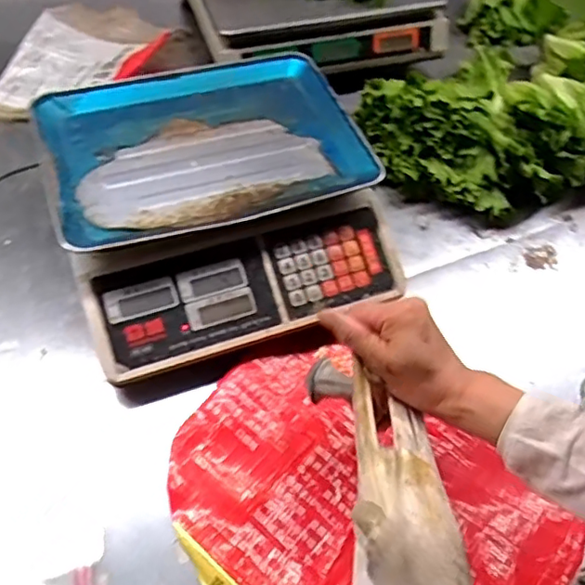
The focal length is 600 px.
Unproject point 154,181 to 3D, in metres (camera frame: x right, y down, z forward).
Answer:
(-0.143, -0.115, 0.621)

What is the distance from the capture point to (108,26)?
957 mm

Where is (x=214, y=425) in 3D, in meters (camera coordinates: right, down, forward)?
(-0.074, 0.125, 0.561)

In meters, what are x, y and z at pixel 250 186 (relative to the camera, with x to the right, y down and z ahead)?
(-0.044, -0.111, 0.624)

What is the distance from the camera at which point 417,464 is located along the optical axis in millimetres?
402

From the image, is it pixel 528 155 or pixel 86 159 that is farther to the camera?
pixel 528 155

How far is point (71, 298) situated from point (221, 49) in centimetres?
38.6

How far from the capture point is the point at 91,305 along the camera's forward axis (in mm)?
559

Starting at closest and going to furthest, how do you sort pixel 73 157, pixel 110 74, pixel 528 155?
pixel 73 157 < pixel 528 155 < pixel 110 74

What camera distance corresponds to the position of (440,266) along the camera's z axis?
703 mm

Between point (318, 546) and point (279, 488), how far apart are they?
0.199 ft

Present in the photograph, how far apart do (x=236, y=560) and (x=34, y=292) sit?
1.189 feet

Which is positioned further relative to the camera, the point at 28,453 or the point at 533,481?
the point at 28,453

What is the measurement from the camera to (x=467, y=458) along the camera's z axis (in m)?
0.559

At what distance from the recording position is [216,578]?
1.583ft

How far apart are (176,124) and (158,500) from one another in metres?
0.397

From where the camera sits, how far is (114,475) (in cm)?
53.3

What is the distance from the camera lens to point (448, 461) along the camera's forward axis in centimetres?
55.6

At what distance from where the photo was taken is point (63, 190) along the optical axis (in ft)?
1.943

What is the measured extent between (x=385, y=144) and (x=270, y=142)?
0.182m

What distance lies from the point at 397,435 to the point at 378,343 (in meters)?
0.070

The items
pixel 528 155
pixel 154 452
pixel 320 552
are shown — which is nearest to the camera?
pixel 320 552
